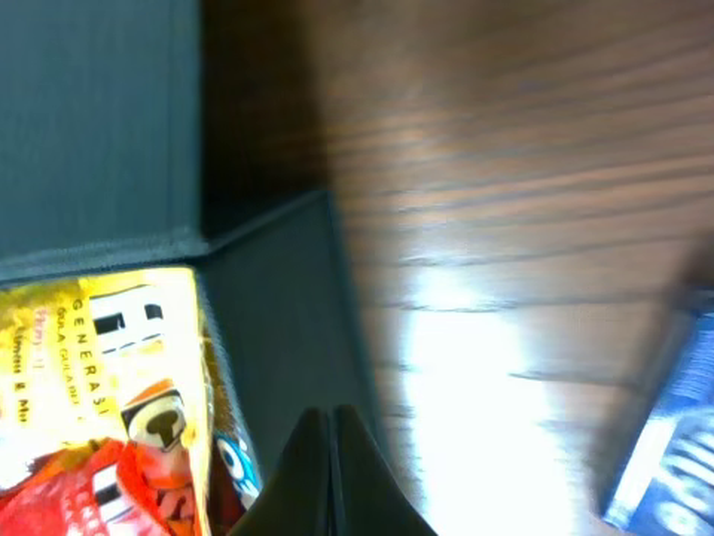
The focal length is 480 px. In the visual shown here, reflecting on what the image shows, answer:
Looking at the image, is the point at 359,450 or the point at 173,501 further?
the point at 173,501

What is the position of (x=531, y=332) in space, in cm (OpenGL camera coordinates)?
(5.7, -2.1, -16.1)

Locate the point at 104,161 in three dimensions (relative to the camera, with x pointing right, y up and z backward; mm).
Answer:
(-56, 24, -104)

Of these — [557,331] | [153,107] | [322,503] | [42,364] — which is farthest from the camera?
[557,331]

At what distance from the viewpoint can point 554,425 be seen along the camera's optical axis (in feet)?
0.558

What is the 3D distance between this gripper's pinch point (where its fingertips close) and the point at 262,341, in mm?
32

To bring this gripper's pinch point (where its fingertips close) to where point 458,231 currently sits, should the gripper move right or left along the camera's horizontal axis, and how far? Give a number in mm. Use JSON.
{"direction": "right", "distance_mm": 39}

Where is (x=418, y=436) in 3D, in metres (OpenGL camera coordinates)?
(0.023, -0.064, -0.185)

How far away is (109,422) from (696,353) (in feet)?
0.551

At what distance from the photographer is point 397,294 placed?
168 millimetres

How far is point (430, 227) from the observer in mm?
158

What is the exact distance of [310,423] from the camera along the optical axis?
0.270 feet

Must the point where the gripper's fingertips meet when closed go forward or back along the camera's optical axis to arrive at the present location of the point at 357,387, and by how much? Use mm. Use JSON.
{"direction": "forward", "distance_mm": 76}

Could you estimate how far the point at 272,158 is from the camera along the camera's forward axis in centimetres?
16.3

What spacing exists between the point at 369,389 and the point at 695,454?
9.8cm

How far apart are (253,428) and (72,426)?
7.6cm

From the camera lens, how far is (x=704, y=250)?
14.2cm

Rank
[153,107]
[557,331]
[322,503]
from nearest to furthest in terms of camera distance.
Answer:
[322,503] < [153,107] < [557,331]

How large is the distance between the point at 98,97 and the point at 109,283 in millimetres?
54

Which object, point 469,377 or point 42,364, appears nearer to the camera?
point 42,364

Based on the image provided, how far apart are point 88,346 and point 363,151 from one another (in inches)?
4.07

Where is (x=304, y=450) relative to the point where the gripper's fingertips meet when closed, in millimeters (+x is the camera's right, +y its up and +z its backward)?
(-1, 7, 22)

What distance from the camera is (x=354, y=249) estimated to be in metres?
0.166

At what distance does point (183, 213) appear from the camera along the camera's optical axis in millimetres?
95

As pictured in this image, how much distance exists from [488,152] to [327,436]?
0.102m

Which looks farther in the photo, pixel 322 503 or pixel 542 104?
pixel 542 104

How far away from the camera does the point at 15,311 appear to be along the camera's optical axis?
14.4 cm
